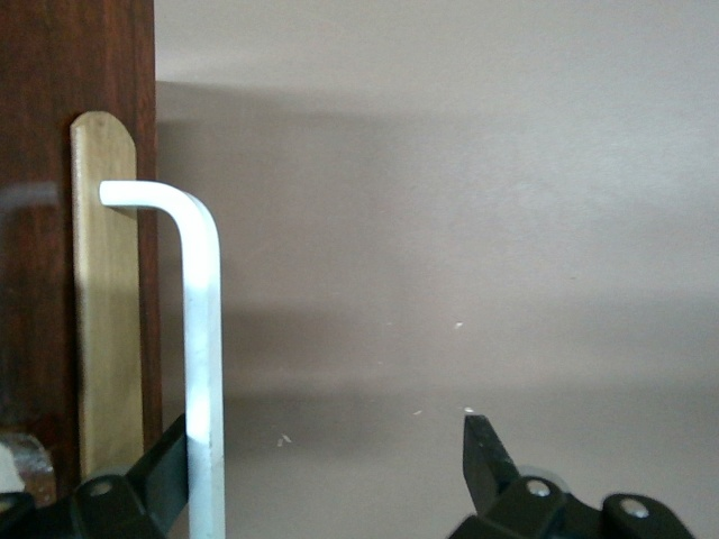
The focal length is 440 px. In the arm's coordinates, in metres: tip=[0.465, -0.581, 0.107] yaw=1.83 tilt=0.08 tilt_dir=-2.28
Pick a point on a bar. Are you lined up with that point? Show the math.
Bar: at (202, 359)
Going straight down, the gripper lands at: (356, 367)
Error right in the picture ≈ -0.034 m
Error up in the picture ≈ 0.038 m
Picture right, in the arm's axes = (cos(yaw), sin(yaw)) = (cos(1.83), sin(1.83)) = (-0.256, 0.967)
Picture up, in the arm's axes = (-sin(yaw), cos(yaw)) = (-0.967, -0.256)
Move = error right * picture right + error up * picture up = -0.034 * (-0.256, 0.967) + 0.038 * (-0.967, -0.256) = (-0.028, -0.043) m
Goal = tip + move = (0.465, -0.581) + (-0.028, -0.043) = (0.437, -0.624) m
Distance to move = sqrt((-0.028)^2 + (-0.043)^2) = 0.051 m
Lined up (within 0.02 m)? 0.051 >= 0.02, so no
